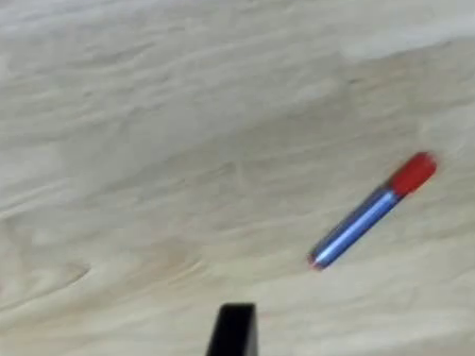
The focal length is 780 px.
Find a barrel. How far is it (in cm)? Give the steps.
Location: (353, 229)
Edges: (311, 265), (393, 190)
Size in the image = √((393 - 311)² + (265 - 190)²) = 111 px
Real size ≈ 9.3 cm
Distance from the camera = focal length × real size / size in the image = 780 × 9.3 / 111 = 65.4 cm
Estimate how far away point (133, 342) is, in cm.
68.3
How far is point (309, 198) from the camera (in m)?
0.622
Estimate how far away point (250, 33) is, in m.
0.562
